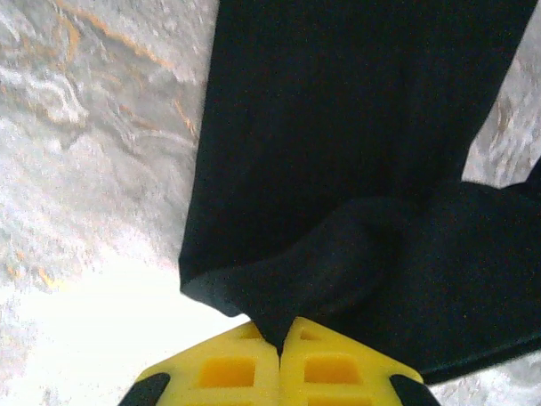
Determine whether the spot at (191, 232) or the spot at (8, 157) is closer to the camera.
the spot at (8, 157)
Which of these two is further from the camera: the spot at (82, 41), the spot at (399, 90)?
the spot at (399, 90)
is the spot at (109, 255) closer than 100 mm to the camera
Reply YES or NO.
NO
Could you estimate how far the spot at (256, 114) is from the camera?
216 mm
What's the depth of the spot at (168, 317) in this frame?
226 mm
